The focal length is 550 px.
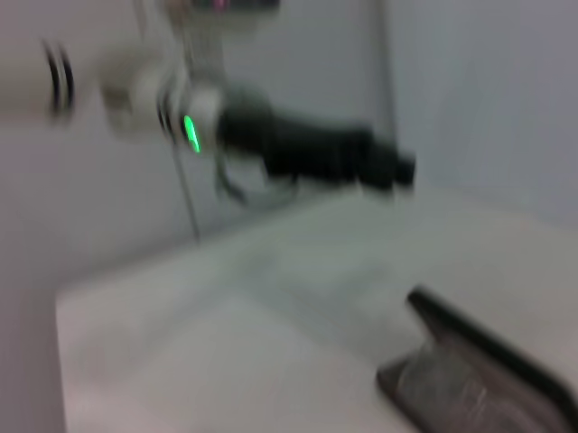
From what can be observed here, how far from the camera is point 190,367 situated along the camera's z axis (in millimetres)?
565

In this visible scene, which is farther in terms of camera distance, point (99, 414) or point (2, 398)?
point (2, 398)

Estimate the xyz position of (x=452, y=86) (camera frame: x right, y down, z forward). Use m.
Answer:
(0.215, -0.181, 0.752)

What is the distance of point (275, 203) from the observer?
0.937 meters

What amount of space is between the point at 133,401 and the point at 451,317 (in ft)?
1.027

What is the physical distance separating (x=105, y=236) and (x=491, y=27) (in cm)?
57.9

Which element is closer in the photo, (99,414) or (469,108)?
(99,414)

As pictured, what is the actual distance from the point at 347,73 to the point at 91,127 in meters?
0.396

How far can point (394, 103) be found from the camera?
0.869 metres

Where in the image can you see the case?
[478, 360]

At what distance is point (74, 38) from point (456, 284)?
548 millimetres

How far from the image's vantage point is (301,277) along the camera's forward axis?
70.6 cm

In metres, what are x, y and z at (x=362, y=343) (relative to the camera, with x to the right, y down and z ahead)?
(0.068, 0.126, 0.550)

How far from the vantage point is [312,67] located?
0.842 meters

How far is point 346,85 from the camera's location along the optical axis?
878 mm

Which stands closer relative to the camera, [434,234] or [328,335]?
[328,335]

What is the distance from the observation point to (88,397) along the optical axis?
55.3 centimetres

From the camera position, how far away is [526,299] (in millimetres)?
581
